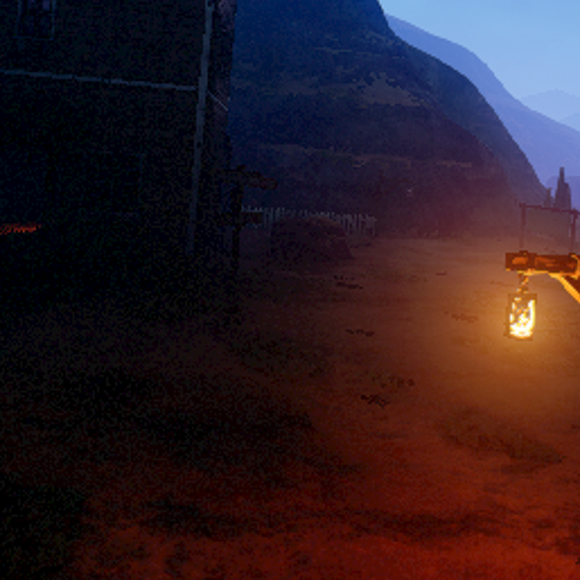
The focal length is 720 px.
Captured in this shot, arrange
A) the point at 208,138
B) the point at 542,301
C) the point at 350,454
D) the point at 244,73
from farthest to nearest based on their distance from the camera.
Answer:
the point at 244,73 > the point at 542,301 > the point at 208,138 > the point at 350,454

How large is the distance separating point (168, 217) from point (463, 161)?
26.3 meters

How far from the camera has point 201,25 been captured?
54.3 feet

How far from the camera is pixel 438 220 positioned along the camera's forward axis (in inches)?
1372

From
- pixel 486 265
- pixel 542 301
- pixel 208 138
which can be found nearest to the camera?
pixel 208 138

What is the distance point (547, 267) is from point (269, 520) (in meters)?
3.88

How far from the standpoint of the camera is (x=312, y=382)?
12.3 metres

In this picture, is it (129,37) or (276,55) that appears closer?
(129,37)

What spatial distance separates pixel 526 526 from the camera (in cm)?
809

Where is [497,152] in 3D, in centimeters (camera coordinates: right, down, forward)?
(1696, -1130, 5703)

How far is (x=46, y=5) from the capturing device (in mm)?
23858

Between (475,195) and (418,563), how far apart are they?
32926 mm

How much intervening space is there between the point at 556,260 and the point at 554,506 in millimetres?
3767

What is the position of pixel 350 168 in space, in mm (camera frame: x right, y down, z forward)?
(3075, -6160, 35369)

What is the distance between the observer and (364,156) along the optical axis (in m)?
36.7

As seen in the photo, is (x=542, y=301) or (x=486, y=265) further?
(x=486, y=265)

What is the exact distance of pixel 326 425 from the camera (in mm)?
10499

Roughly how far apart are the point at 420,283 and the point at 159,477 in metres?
14.8

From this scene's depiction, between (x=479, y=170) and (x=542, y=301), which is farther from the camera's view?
(x=479, y=170)

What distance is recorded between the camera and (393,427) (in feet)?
34.9

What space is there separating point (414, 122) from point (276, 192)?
34.7 ft

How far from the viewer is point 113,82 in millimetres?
16772

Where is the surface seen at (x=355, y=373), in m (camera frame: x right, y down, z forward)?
(1.16, 1.38, 12.83)
